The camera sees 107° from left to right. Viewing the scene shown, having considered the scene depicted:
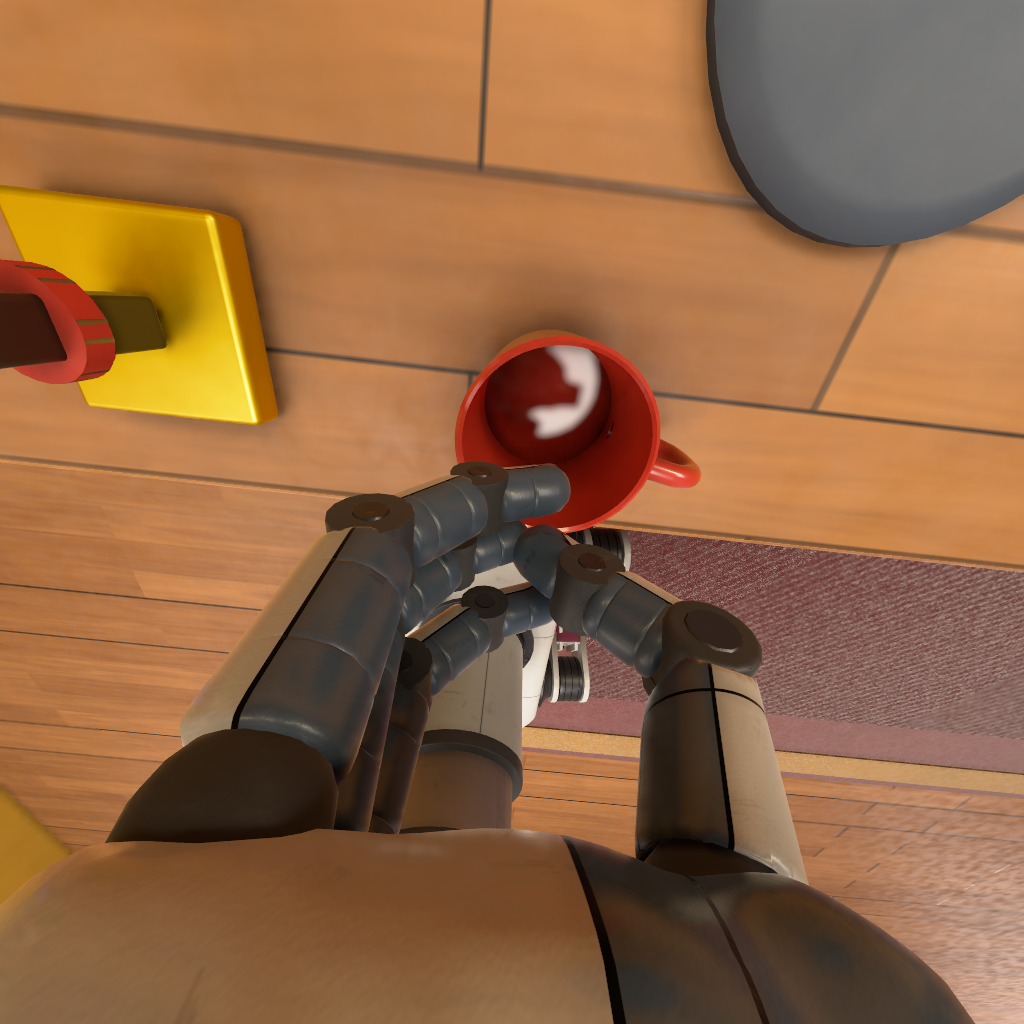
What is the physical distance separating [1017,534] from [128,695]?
8.613 ft

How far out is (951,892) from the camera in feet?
7.80

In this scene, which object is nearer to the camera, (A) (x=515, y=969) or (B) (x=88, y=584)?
(A) (x=515, y=969)

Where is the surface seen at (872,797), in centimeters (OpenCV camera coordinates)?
(179.5, 142.2, 187.0)

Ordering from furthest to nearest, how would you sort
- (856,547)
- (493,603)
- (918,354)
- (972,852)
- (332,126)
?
(972,852) → (856,547) → (918,354) → (332,126) → (493,603)

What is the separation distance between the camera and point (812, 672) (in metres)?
1.39

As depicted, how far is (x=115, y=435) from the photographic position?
245mm

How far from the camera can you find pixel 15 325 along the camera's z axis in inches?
5.34

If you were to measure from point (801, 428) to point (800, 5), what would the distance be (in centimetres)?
17.6

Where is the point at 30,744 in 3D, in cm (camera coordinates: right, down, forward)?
(-244.2, 117.9, 190.4)

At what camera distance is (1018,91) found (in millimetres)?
143

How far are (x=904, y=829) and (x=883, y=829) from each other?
105 mm

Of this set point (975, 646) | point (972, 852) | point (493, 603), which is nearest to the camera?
point (493, 603)

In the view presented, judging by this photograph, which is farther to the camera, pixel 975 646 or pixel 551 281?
pixel 975 646

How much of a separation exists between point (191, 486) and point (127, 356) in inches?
48.35

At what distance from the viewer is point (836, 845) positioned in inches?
83.73

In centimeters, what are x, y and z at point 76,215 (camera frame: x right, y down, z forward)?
(-19.8, -13.5, 17.0)

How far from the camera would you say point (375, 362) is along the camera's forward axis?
217 mm

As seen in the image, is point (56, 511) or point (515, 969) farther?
point (56, 511)

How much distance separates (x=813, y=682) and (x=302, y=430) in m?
1.86

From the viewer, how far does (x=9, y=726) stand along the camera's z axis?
1831mm

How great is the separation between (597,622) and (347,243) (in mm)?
216

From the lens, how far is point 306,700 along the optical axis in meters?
0.04
